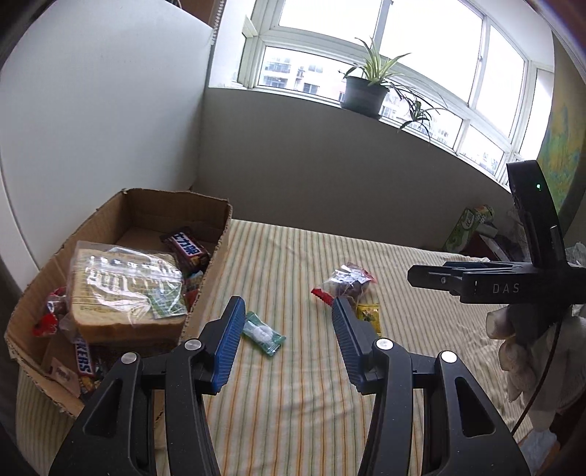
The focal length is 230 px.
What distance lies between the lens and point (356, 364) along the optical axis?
72 mm

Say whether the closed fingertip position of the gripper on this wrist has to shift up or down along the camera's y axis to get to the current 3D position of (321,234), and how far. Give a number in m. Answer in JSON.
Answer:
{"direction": "up", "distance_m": 0.049}

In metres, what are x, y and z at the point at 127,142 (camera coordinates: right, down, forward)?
(-0.274, -0.171, 0.282)

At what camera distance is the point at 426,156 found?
2.157 feet

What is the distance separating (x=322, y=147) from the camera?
657 millimetres

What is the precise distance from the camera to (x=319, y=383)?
0.172m

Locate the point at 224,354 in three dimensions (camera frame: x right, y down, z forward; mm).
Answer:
(-25, 43, 77)

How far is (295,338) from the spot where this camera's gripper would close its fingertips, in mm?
96

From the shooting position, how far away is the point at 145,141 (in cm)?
33.9

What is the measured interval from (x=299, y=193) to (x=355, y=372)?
717mm

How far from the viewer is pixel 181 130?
1.575ft

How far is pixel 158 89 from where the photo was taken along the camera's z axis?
0.310 m

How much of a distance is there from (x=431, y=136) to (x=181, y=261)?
1769 millimetres

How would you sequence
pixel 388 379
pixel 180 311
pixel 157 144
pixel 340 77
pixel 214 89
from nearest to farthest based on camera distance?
pixel 388 379
pixel 180 311
pixel 157 144
pixel 214 89
pixel 340 77

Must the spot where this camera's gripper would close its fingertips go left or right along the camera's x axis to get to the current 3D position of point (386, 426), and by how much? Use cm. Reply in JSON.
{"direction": "right", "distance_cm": 2.5}

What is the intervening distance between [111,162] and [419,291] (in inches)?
20.27

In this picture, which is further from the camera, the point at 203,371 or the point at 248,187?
the point at 248,187

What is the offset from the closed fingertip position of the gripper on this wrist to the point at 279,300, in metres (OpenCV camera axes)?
(-0.009, 0.027, 0.108)

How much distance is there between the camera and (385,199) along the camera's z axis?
76.7cm

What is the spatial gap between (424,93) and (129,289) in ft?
5.731

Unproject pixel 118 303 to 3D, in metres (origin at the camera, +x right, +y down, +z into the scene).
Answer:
(-0.126, 0.044, 0.128)

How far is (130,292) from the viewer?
141 mm

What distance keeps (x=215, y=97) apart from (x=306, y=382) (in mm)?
717

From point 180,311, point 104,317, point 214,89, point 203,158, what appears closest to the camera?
point 104,317

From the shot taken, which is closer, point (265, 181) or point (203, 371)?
point (203, 371)

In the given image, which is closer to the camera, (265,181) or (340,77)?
(265,181)

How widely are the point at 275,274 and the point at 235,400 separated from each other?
154mm
